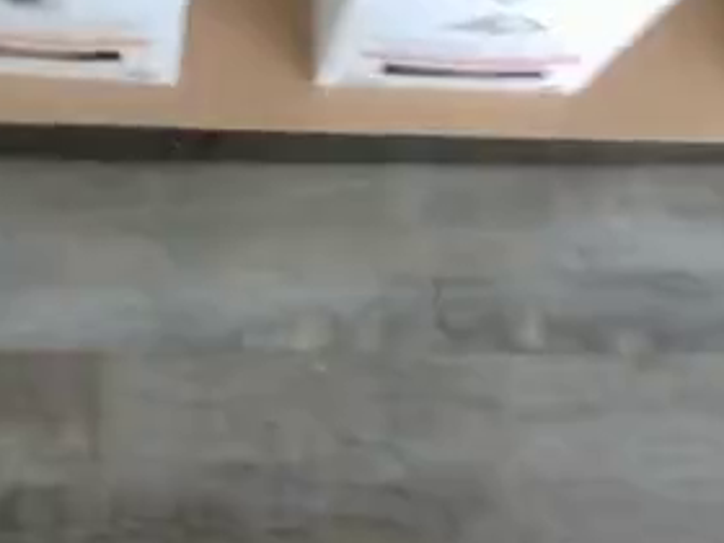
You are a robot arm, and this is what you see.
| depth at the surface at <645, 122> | 731 millimeters. |
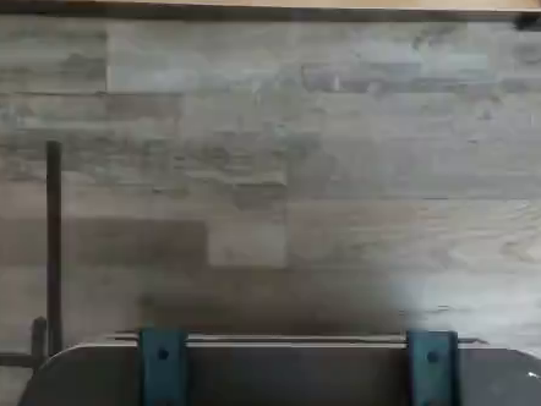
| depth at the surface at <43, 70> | 1001 millimeters. |
